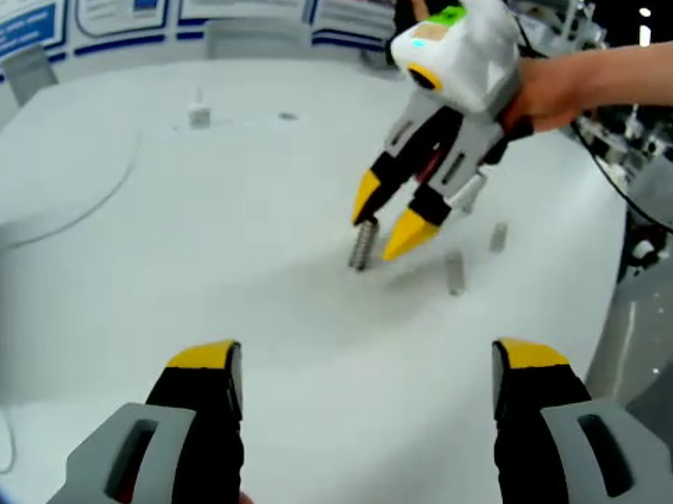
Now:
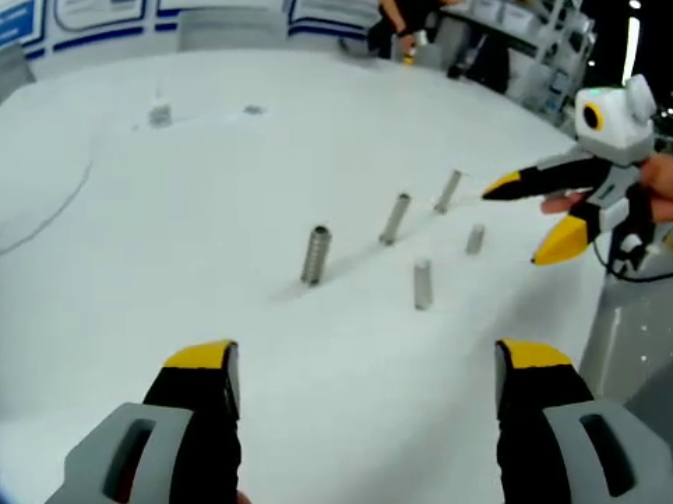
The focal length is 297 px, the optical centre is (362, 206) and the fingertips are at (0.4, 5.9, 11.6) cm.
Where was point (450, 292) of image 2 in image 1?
[472, 288]
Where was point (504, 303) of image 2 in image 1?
[524, 298]
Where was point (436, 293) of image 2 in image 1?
[461, 286]
